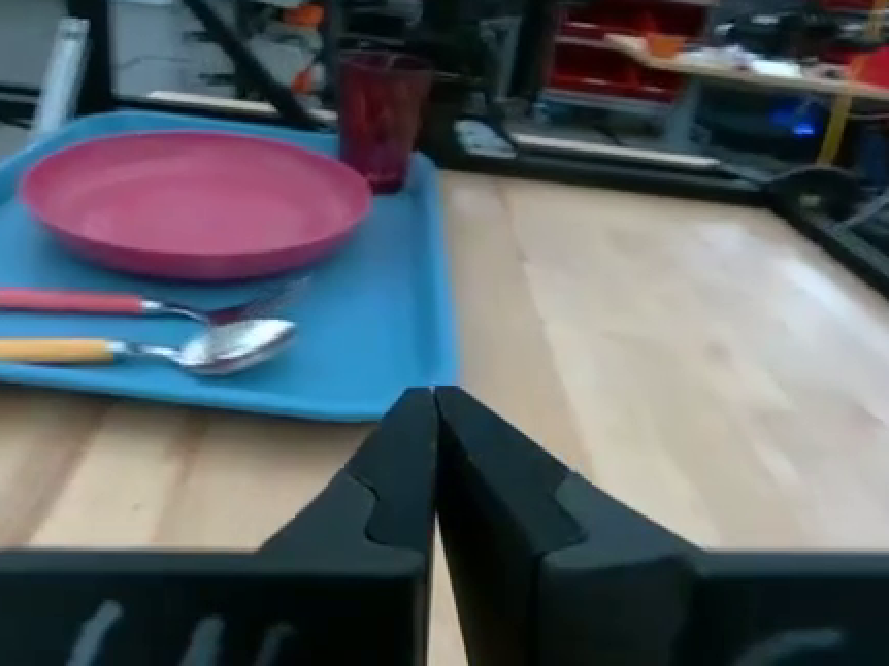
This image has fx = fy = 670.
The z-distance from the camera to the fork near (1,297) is 37.4 cm.
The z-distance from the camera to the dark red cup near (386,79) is 54.5 cm.
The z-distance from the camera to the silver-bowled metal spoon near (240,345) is 34.3 cm.
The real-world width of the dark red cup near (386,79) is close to 6.8 cm.
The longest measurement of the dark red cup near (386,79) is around 12.1 cm.
